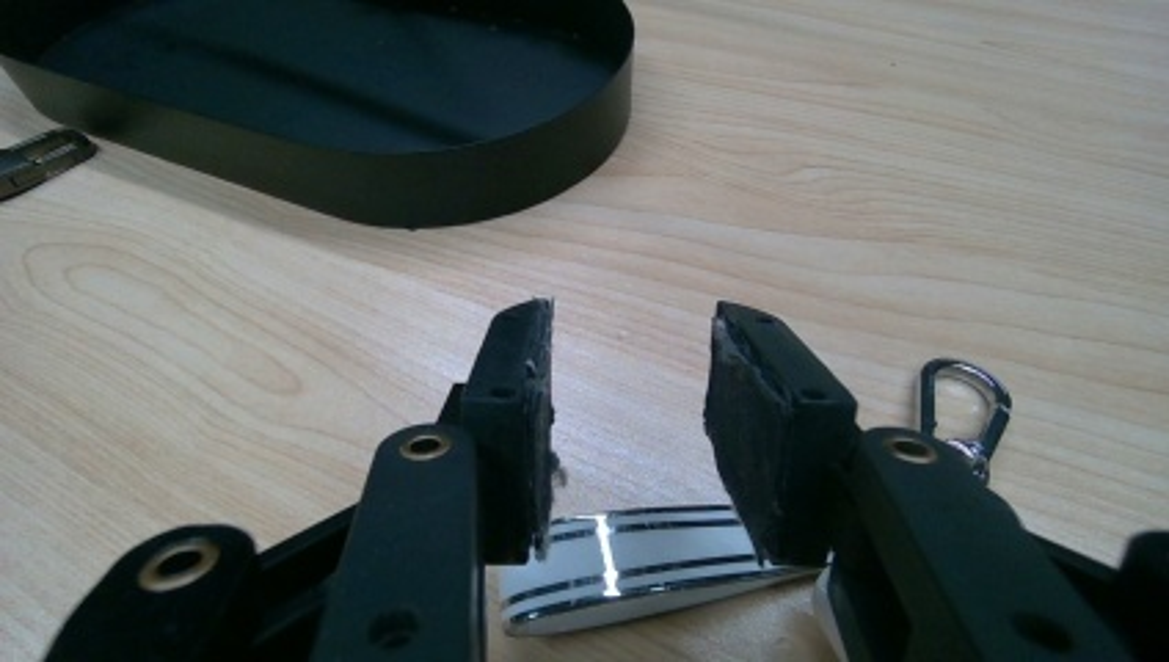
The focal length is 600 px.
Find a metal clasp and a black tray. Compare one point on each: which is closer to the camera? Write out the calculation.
Metal clasp: at (944, 368), depth ≈ 16.1 cm
Black tray: at (414, 114), depth ≈ 24.4 cm
Compare the depths: 16.1 < 24.4
Closer: metal clasp
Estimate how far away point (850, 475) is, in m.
0.072
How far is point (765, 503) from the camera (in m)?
0.080
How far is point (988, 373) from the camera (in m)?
0.160
